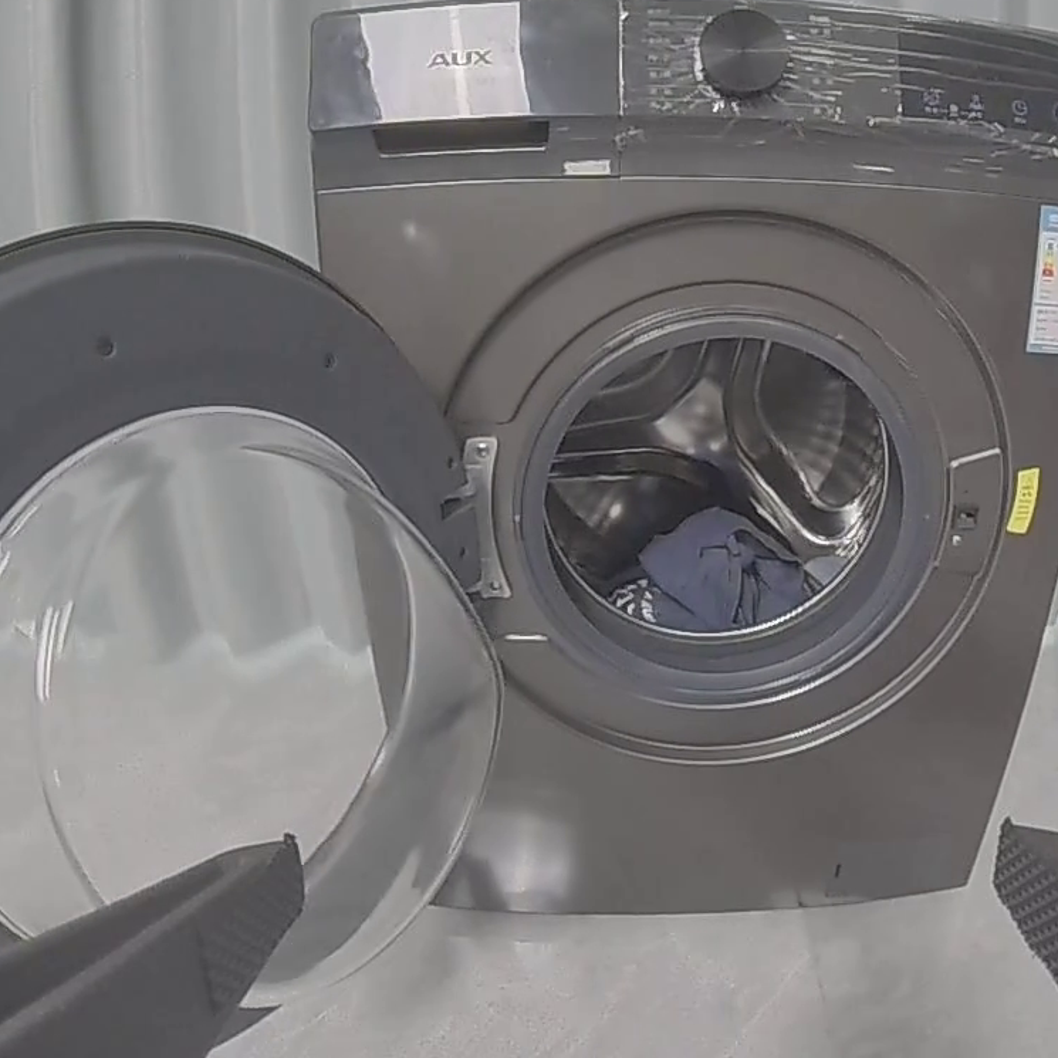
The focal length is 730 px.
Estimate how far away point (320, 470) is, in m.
0.37
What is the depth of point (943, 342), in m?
0.52
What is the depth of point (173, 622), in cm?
31.9
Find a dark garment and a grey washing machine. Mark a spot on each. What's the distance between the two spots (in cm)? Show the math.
Dark garment: at (713, 573), depth ~ 72.5 cm
Grey washing machine: at (600, 543), depth ~ 87.2 cm
Offset in the image plane ~ 12.0 cm
Depth offset = 87.2 - 72.5 = 14.7 cm
Straight-line distance = sqrt(offset in the image plane**2 + depth offset**2) = sqrt(12.0**2 + 14.7**2) = 19.0 cm
